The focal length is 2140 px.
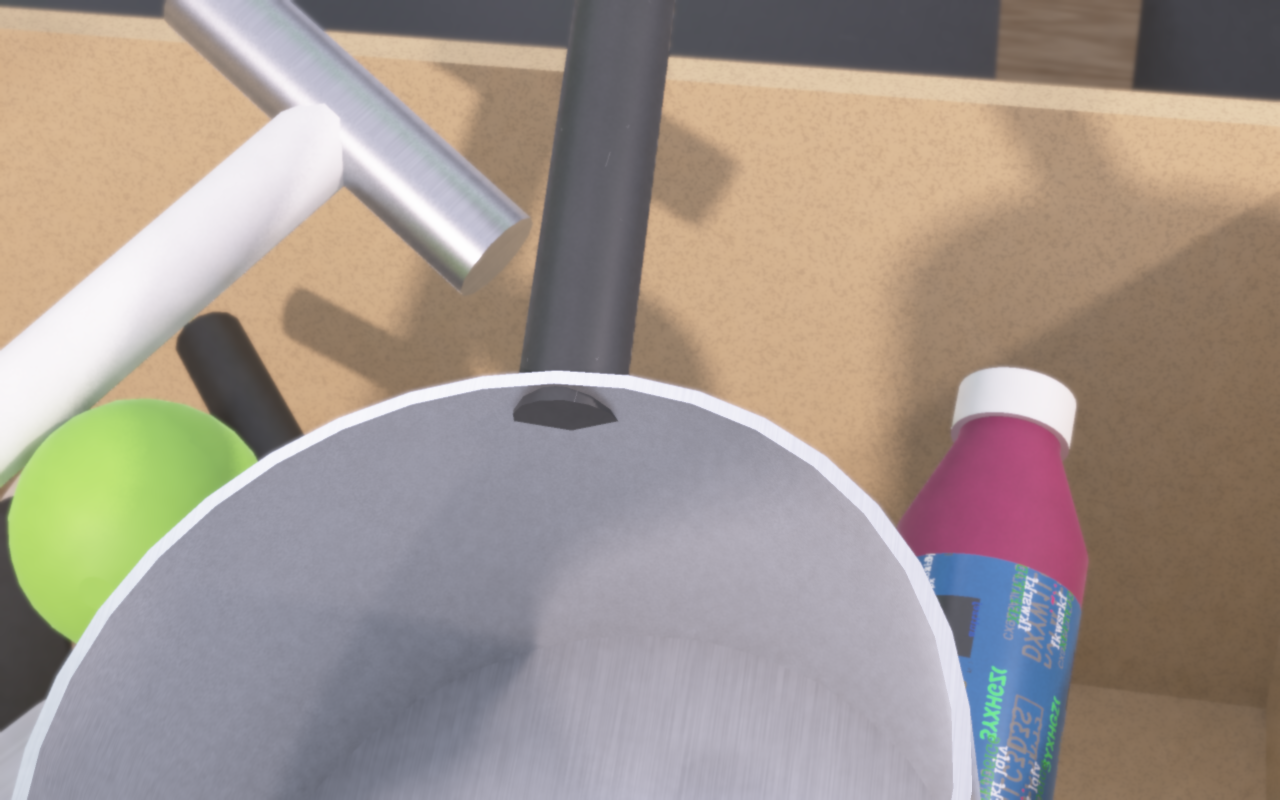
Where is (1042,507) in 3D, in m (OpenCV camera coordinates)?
(0.096, 0.026, 0.511)

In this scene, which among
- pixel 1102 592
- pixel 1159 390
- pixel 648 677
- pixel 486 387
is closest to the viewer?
pixel 486 387

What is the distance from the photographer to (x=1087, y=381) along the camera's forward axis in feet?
2.129

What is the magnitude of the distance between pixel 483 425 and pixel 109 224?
317 millimetres

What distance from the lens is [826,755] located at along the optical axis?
454mm

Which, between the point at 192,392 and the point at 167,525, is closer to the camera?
the point at 167,525

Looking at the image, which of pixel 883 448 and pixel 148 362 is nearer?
pixel 883 448

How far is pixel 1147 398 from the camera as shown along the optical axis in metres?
0.648

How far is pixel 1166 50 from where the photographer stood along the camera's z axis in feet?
8.204

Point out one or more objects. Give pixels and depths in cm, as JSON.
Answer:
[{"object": "bottle", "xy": [1007, 570], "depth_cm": 50.0}]

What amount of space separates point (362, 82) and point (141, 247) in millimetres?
72

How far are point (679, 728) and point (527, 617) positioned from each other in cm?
4.2

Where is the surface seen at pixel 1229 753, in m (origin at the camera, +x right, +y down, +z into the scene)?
(0.191, 0.115, 0.693)

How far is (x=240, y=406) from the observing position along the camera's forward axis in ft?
2.080

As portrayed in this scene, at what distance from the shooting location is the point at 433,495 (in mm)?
437

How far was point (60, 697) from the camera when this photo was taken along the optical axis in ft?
1.284

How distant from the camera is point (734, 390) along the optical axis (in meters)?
0.681

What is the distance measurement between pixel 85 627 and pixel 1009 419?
23.0 cm
